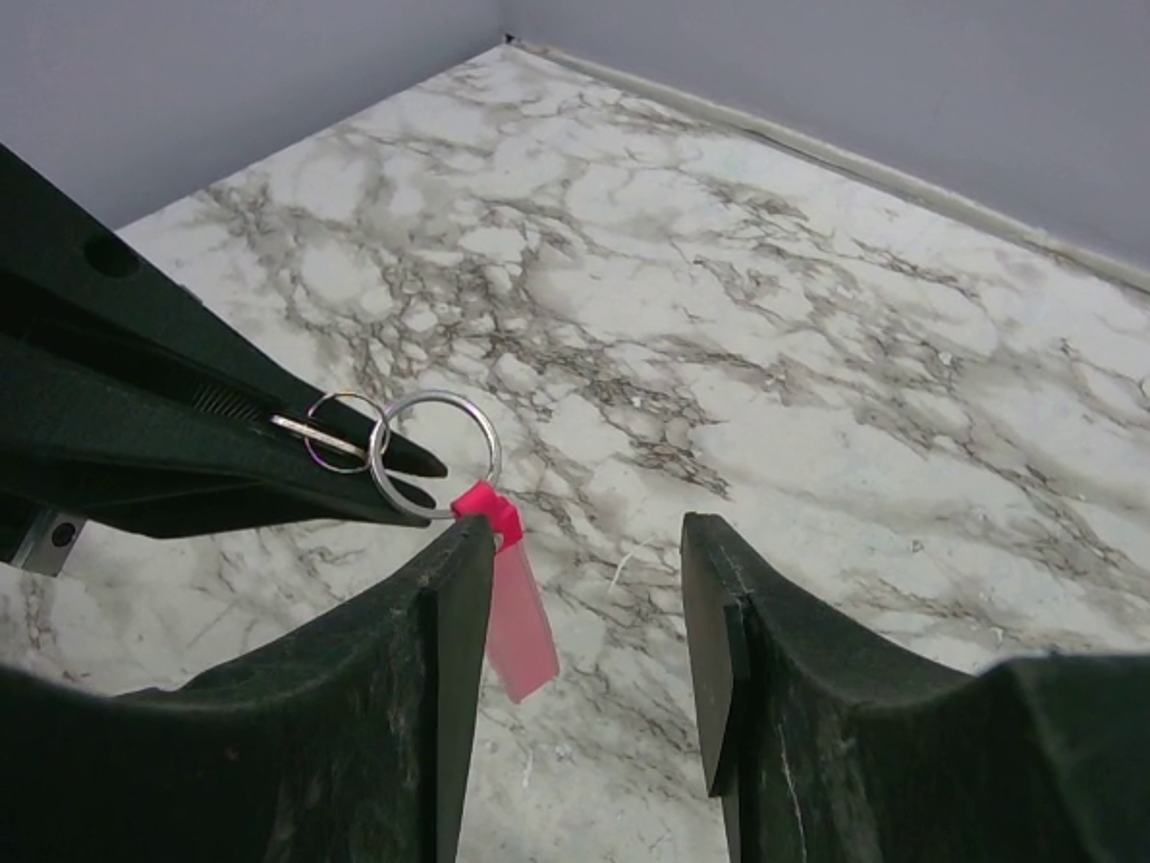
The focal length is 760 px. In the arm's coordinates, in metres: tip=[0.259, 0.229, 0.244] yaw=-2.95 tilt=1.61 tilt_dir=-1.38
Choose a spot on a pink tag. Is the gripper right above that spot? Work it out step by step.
Pink tag: pixel (521, 647)
Spot straight below the gripper: (621, 838)
Gap right in the image ≈ -0.024 m
Gap up in the image ≈ 0.012 m
Image right, in the arm's axes = (cos(yaw), sin(yaw)) = (cos(-2.95), sin(-2.95)) = (-0.982, -0.190)
Image up, in the arm's axes = (-sin(yaw), cos(yaw)) = (0.190, -0.982)
Move = gap right * image right + gap up * image up = -0.024 * (-0.982, -0.190) + 0.012 * (0.190, -0.982) = (0.026, -0.007) m
Target = tip + move = (0.259, 0.229) + (0.026, -0.007) = (0.285, 0.222) m
Length of the move = sqrt(0.026^2 + (-0.007)^2) = 0.027 m
Lined up (within 0.02 m)? 0.027 >= 0.02, so no
